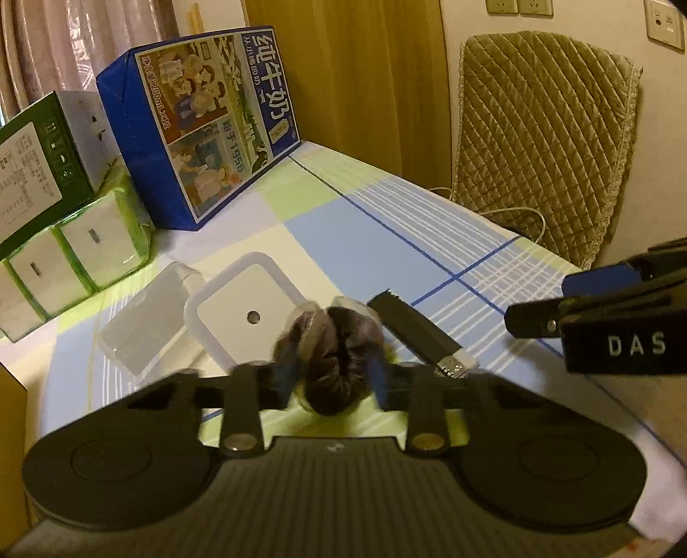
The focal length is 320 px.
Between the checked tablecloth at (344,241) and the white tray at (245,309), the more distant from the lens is the checked tablecloth.
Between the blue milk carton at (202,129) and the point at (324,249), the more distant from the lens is the blue milk carton at (202,129).
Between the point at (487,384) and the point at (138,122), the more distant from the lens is the point at (138,122).
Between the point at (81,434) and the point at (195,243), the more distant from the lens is the point at (195,243).
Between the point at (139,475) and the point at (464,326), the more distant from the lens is the point at (464,326).
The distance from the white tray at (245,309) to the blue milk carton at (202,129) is 27.1cm.
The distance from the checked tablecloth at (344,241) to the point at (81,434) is 25.8cm.
